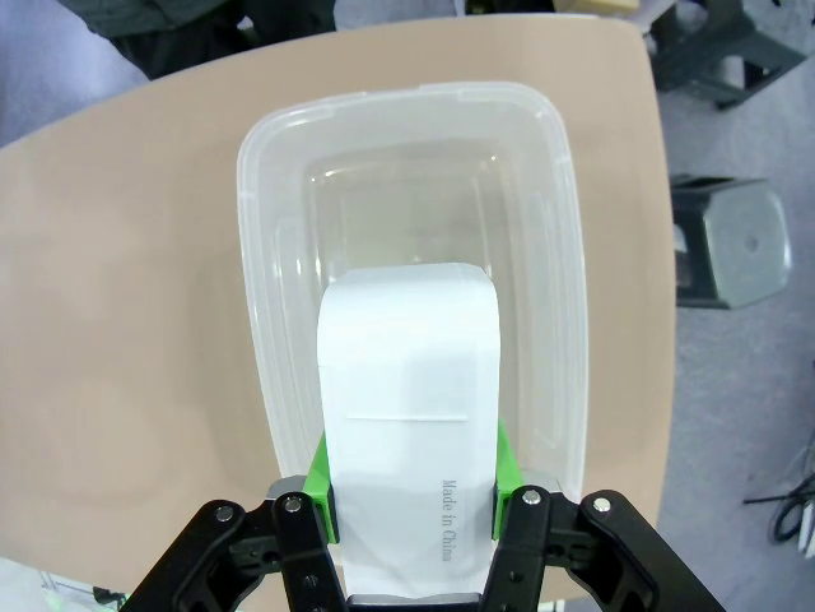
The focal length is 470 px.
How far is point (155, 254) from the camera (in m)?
0.388
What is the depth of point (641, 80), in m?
0.343
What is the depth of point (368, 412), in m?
0.108
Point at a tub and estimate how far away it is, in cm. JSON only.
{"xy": [276, 230], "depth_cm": 31.6}
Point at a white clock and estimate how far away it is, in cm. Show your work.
Location: (410, 397)
Edge pixels: (324, 427), (497, 427)
Size in the image = 497 - 324 = 173 px
Physical size ≈ 4.2 cm
Depth = focal length * physical size / size in the image = 470 * 4.2 / 173 = 11.4 cm
